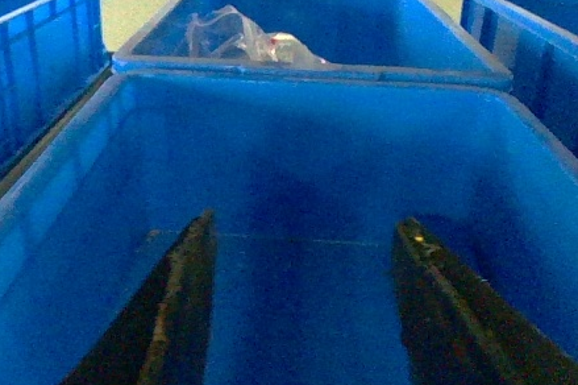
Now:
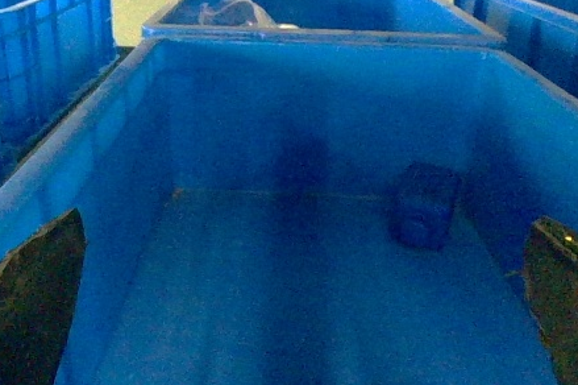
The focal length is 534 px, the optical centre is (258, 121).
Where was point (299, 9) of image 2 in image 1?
[298, 14]
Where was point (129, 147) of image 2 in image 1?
[84, 211]
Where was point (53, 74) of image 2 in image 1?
[31, 92]
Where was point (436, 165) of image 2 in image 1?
[433, 213]
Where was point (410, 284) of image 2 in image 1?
[397, 357]
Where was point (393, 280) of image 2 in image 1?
[378, 352]
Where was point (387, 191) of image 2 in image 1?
[379, 239]
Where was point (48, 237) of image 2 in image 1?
on the gripper
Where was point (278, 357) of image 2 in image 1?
out of view
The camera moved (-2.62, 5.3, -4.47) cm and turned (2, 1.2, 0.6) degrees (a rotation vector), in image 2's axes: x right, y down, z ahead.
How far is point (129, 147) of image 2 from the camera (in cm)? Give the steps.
Match in image 1: (84, 211)
Lens distortion: small
With the camera's turn undone = (84, 211) rotated by (-2, -1.2, -0.6) degrees = (71, 233)
Shift in y = 233 - 147 = 86 px
Pixels from centre = 233 - 121 = 112 px
Depth = (focal length * move down - pixels from centre * move ahead) / shift = (534 * 5.3 - 112 * (-4.47)) / 86 = (2830.2 - (-500.64)) / 86 = 3330.84 / 86 = 38.7 cm
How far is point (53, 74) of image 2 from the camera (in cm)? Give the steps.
Match in image 1: (31, 92)
Lens distortion: small
With the camera's turn undone = (31, 92) rotated by (-2, -1.2, -0.6) degrees = (18, 113)
Shift in y = 113 - 74 = 39 px
Pixels from centre = 113 - 121 = -8 px
Depth = (focal length * move down - pixels from centre * move ahead) / shift = (534 * 5.3 - (-8) * (-4.47)) / 39 = (2830.2 - 35.76) / 39 = 2794.44 / 39 = 71.7 cm
